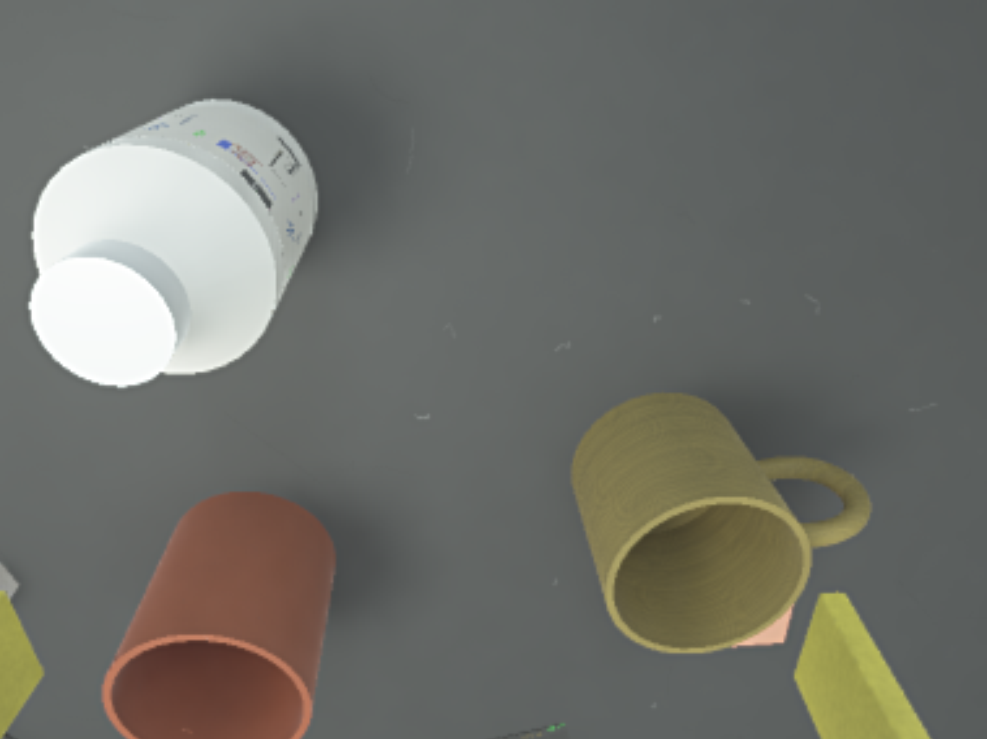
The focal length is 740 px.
lateral move to align with the bottle at column 170, row 243 (centimetres; count right as positive):
-7
the mug at column 707, row 550 side relative to gripper (left/right):
right
TCP lateral offset to the mug at column 233, row 594 (centimetres; count right as positive):
-9
